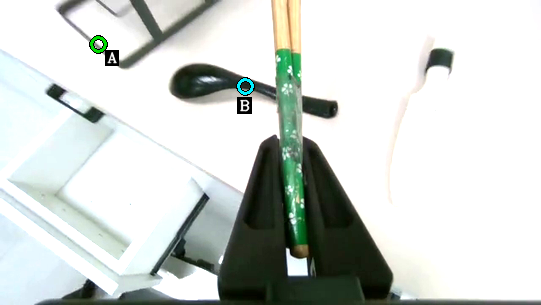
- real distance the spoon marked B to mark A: 172 mm
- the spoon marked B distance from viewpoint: 256 mm
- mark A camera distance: 292 mm
